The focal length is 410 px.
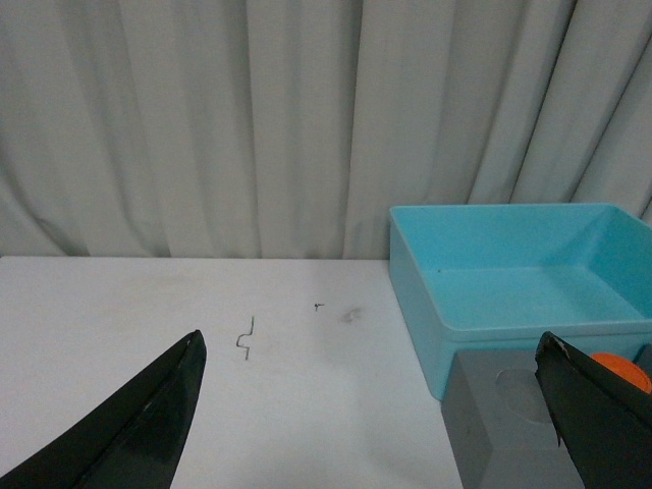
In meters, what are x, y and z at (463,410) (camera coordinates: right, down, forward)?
(0.111, 0.129, 0.327)

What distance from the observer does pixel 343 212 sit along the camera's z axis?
1.847 ft

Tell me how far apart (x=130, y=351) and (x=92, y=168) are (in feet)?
0.779

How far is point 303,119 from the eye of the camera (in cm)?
48.1

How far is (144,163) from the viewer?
0.522 metres

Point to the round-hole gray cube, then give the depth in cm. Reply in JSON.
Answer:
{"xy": [491, 437], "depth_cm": 27.5}

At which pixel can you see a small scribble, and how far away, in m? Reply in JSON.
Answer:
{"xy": [246, 339], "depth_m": 0.467}

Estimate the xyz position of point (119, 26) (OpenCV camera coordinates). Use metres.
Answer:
(-0.221, -0.240, 0.433)

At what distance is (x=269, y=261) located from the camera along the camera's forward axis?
60.3cm

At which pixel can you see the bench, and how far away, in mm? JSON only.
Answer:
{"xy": [123, 307], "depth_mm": 513}

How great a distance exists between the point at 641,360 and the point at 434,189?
29.2 cm

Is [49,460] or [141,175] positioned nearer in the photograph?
[49,460]

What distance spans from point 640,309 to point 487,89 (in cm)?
33.8

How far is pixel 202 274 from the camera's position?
0.574m

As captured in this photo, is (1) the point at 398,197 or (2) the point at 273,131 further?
(1) the point at 398,197

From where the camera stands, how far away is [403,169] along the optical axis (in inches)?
20.37

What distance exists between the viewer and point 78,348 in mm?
453

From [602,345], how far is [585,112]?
28.8cm

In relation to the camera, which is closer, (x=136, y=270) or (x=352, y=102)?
(x=352, y=102)

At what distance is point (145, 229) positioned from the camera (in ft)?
1.925
